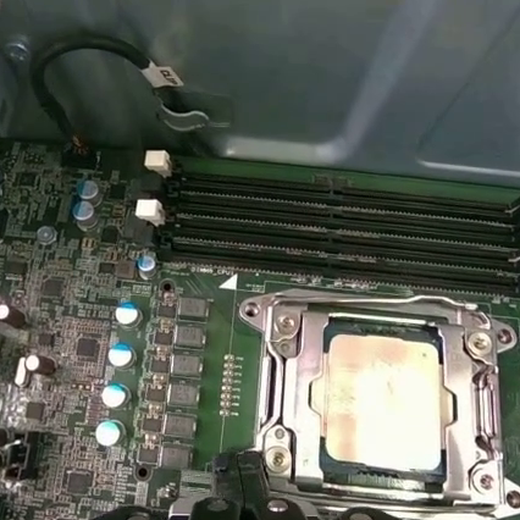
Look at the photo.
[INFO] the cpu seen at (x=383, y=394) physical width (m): 0.044
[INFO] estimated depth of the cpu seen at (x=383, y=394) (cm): 16.4
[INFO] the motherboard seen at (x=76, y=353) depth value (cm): 17.6
